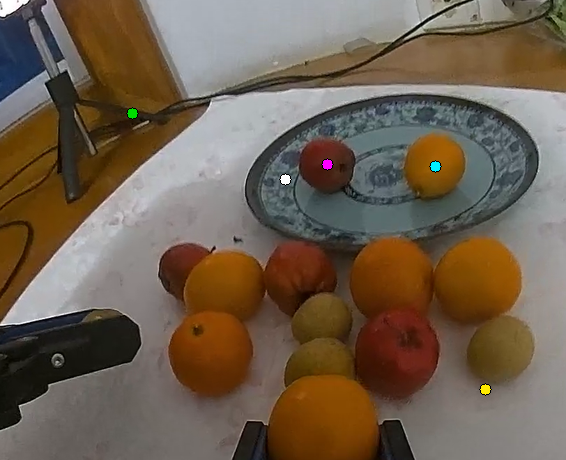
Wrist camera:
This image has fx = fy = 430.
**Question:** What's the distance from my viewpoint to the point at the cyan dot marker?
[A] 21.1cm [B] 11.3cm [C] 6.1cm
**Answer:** [A]

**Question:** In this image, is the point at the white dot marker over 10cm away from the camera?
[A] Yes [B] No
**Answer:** [A]

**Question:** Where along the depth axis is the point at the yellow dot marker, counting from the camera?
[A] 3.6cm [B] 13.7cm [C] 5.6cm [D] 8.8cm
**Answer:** [B]

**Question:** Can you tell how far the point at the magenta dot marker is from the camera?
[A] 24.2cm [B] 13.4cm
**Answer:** [A]

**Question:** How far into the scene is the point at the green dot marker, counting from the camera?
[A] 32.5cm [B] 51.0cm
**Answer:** [B]

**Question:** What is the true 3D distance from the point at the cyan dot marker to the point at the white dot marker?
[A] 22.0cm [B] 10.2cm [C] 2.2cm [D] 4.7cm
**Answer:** [B]

